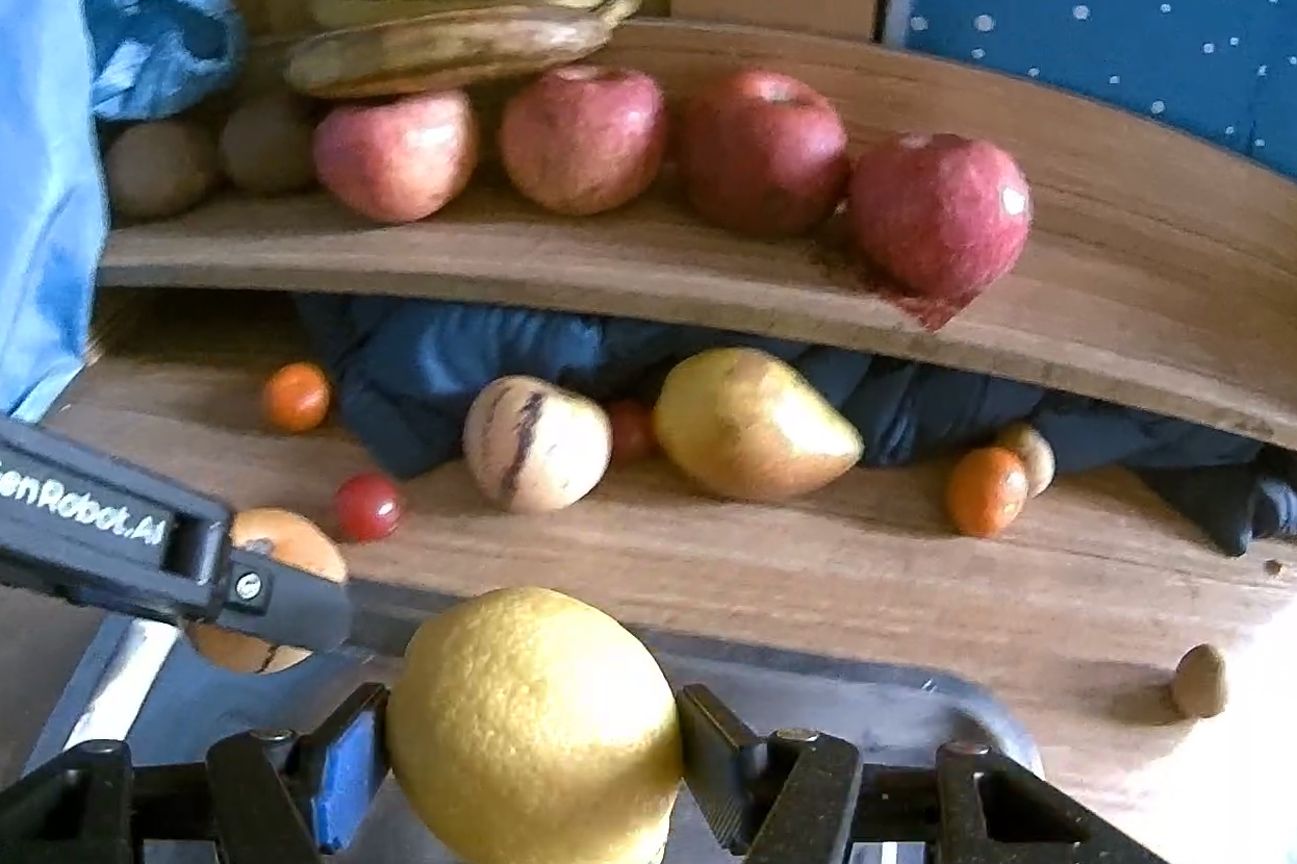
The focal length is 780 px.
Q1. Give your best guess for how wide the small red cherry tomato seen at (366, 503) is.
A1. approx. 2.5 cm

Q2. depth from camera for the small red cherry tomato seen at (366, 503)
A2. approx. 26.8 cm

Q3. Can you measure the small orange seen at (991, 484) to the curved wooden tray seen at (1176, 282)?
A3. approx. 16.4 cm

